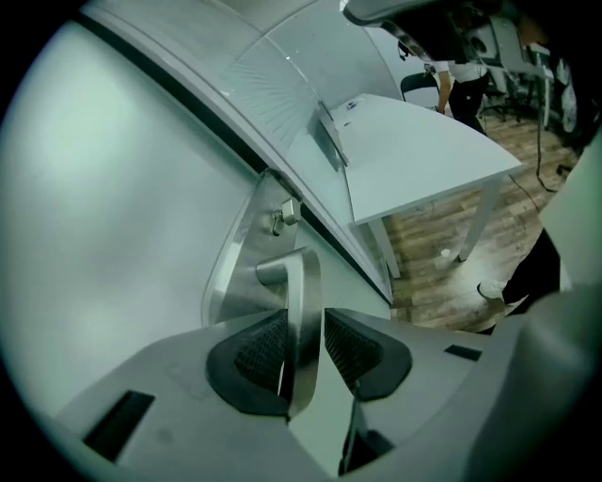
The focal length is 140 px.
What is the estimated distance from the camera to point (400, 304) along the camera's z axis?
77.9 cm

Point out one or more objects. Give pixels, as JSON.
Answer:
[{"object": "metal lever handle", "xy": [304, 283]}]

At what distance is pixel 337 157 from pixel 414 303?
3.204ft

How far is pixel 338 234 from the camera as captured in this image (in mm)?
280

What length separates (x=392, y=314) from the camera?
2.526ft

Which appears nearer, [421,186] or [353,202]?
[421,186]

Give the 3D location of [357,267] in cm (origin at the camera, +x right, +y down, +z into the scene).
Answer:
(16.2, 8.3, 40.5)

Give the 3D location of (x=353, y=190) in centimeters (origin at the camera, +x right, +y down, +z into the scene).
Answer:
(18.8, -18.7, 50.5)

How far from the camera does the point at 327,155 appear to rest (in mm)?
544

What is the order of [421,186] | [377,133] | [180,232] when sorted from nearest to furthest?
1. [180,232]
2. [421,186]
3. [377,133]

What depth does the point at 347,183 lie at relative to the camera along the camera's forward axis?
1.822 ft

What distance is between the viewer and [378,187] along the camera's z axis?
17.36 inches

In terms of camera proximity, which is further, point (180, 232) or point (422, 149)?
point (422, 149)

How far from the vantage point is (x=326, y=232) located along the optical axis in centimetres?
27.7

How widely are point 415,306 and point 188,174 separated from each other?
1.126m

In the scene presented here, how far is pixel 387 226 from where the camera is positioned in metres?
1.131

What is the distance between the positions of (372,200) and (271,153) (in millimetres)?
373

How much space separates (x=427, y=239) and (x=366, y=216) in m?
0.859
